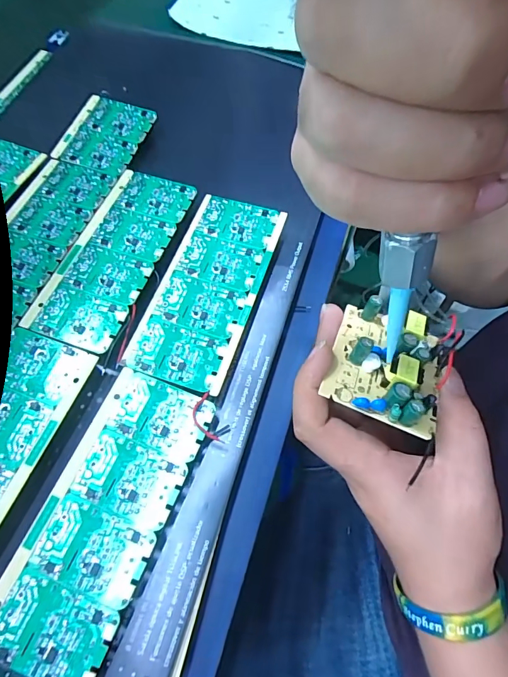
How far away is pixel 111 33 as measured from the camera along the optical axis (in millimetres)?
408

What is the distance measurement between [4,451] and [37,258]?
12.3 centimetres

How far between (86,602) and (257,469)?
106 millimetres

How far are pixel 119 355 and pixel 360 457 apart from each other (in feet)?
0.47

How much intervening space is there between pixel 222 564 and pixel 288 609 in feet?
0.66

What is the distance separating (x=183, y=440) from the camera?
208mm

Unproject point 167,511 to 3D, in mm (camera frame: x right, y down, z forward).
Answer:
(-43, 86, 194)

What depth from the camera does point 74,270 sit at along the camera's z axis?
0.828 feet

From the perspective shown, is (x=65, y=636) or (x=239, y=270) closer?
(x=65, y=636)

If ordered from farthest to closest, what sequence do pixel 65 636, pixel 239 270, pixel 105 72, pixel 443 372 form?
pixel 105 72, pixel 239 270, pixel 443 372, pixel 65 636

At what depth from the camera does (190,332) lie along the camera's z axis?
0.23 metres

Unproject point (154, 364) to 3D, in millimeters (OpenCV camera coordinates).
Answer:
(-57, 15, 225)

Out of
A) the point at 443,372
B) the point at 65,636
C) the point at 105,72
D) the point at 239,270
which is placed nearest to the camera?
the point at 65,636

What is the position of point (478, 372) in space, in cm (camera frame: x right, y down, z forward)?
(15.4, 2.3, 27.0)

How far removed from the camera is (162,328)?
235mm

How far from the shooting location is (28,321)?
23.7cm

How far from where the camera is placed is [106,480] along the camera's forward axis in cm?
19.8

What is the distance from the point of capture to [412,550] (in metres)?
0.19

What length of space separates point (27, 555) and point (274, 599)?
0.27 m

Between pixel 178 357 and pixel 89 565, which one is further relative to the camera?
pixel 178 357

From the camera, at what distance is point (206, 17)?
491 millimetres

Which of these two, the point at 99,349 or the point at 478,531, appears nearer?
the point at 478,531
